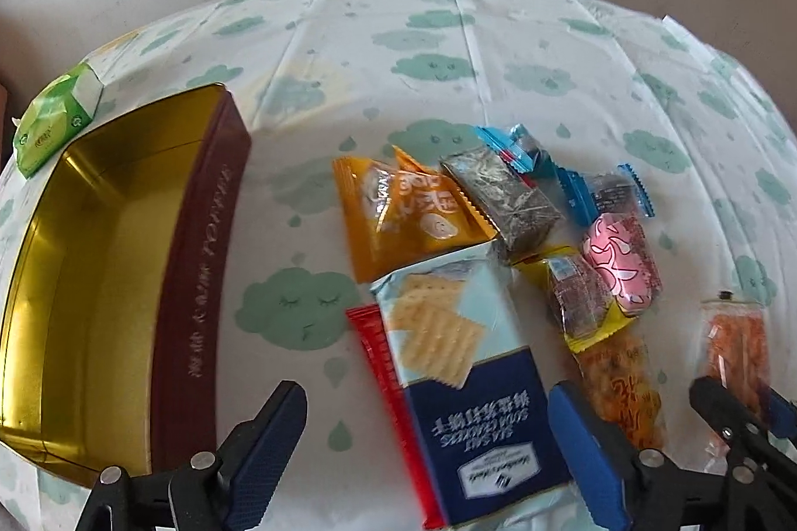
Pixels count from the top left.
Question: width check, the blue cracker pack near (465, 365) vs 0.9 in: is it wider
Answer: Yes

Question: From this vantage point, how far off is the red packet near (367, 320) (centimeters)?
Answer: 16.3

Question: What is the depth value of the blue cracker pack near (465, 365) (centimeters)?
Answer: 13.7

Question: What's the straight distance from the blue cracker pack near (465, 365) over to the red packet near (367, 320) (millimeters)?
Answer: 52

